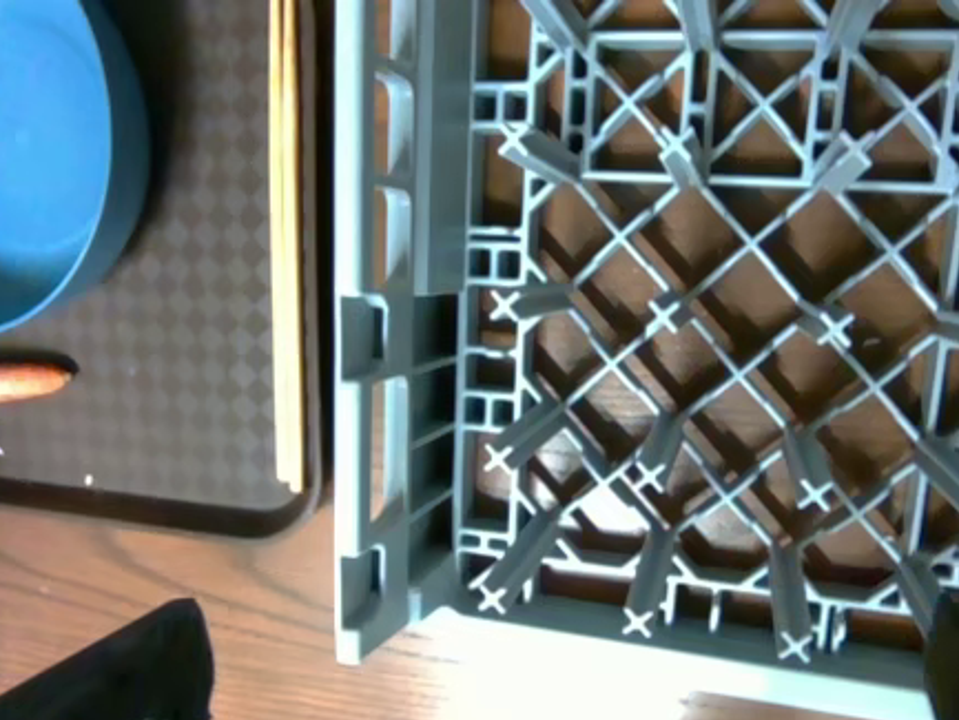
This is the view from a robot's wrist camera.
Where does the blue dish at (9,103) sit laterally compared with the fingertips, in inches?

left by 11.7 in

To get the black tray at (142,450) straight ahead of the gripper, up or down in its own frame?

down

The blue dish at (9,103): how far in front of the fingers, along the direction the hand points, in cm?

approximately 32.7 cm

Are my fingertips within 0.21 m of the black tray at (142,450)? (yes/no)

no

